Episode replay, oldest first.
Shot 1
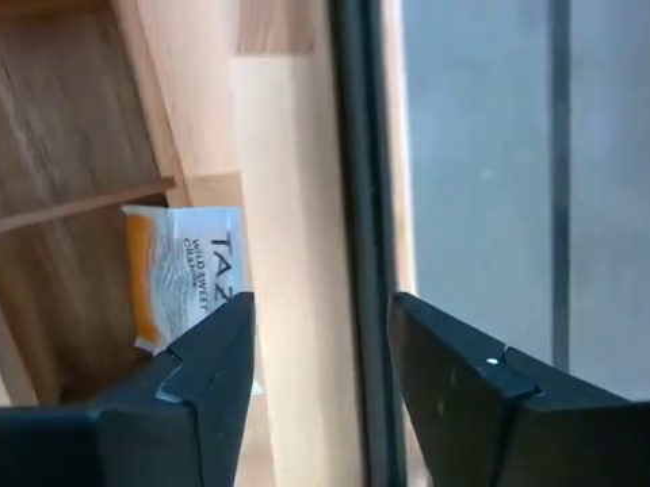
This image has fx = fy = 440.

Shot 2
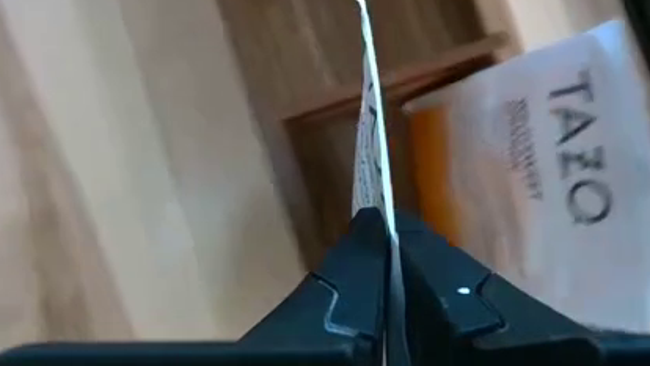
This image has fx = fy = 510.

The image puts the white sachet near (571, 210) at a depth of 11.4 centimetres.
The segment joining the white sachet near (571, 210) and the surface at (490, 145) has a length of 2.7 centimetres.
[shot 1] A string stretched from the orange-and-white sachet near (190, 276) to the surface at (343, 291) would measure 10.9 centimetres.
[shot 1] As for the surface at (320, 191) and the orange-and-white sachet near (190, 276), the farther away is the surface at (320, 191).
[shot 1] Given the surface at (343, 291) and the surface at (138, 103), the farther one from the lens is the surface at (343, 291).
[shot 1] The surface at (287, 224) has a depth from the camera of 22.6 centimetres.
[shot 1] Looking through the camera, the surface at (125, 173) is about 19.1 centimetres away.
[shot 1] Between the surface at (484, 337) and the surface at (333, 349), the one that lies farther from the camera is the surface at (333, 349).
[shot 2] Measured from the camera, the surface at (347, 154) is 18.9 centimetres away.
